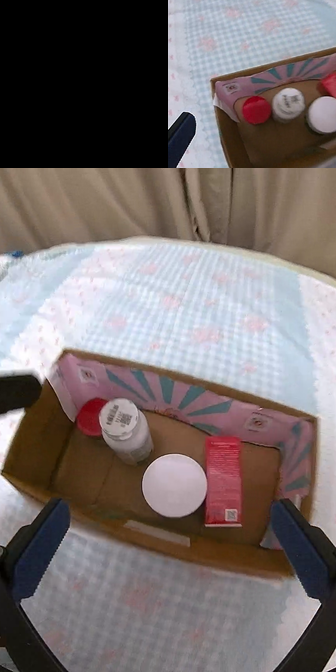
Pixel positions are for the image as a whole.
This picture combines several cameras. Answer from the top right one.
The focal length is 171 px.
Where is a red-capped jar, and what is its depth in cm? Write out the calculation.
Location: (256, 109)
Opposite edges: (253, 96), (259, 124)
Size in the image = √((259 − 253)² + (124 − 96)²) = 29 px
True size ≈ 5.1 cm
Depth = focal length × true size / size in the image = 171 × 5.1 / 29 = 30.1 cm
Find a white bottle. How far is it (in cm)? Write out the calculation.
Location: (287, 103)
Opposite edges: (272, 113), (303, 96)
Size in the image = √((303 − 272)² + (113 − 96)²) = 35 px
True size ≈ 5.3 cm
Depth = focal length × true size / size in the image = 171 × 5.3 / 35 = 25.9 cm
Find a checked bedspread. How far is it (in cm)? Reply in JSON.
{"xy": [213, 20], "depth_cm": 44.1}
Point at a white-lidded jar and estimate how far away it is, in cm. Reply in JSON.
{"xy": [326, 114], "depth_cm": 28.4}
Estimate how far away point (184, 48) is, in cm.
40.2
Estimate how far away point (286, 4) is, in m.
0.465
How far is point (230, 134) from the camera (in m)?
0.257
